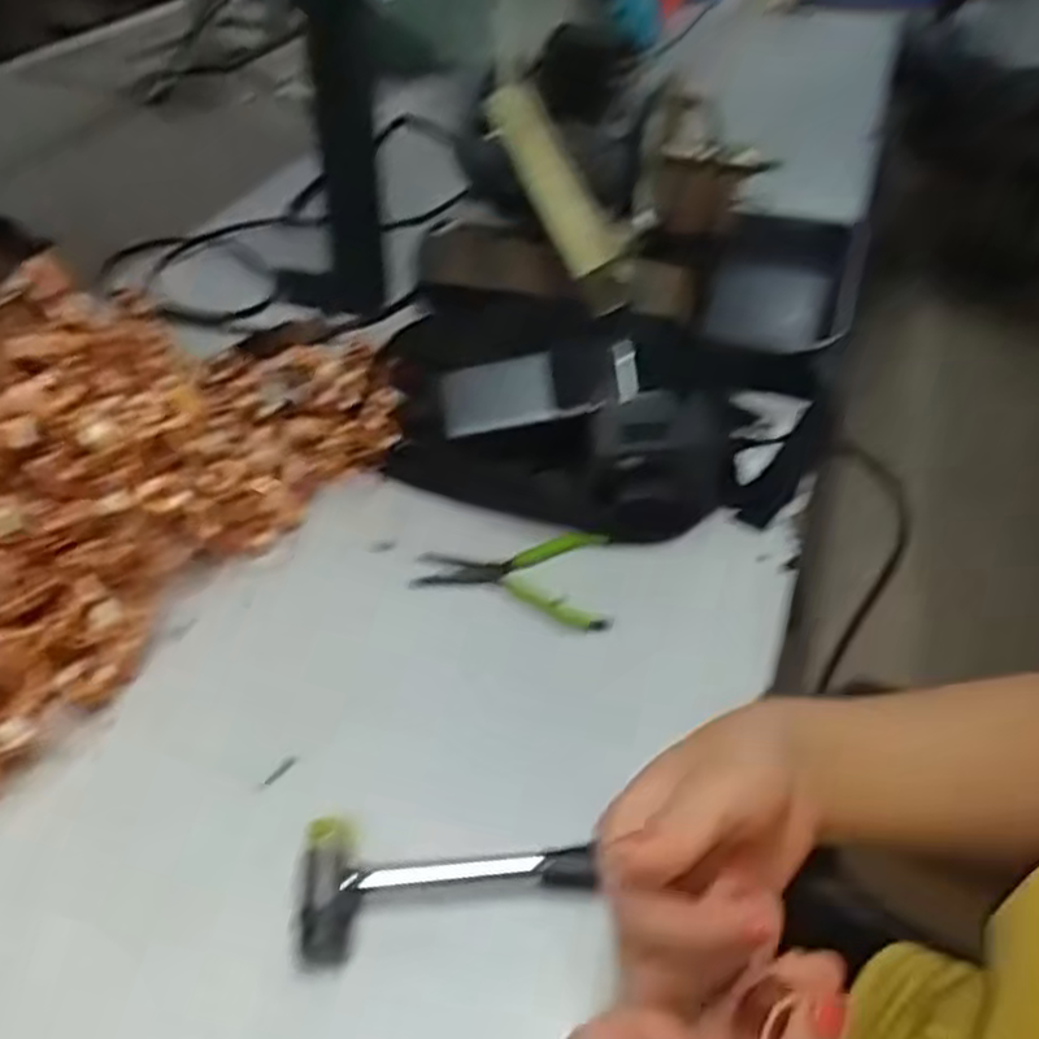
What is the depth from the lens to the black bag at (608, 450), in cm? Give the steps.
Opposite edges: (389, 353), (824, 428)
Actual size parallel to the image plane: about 31.0 cm
Size in the image = sqrt((824 - 389)^2 + (428 - 353)^2) = 441 px
Focal length: about 940 px
Distance from the camera = focal length * actual size / size in the image = 940 * 31.0 / 441 = 66.1 cm
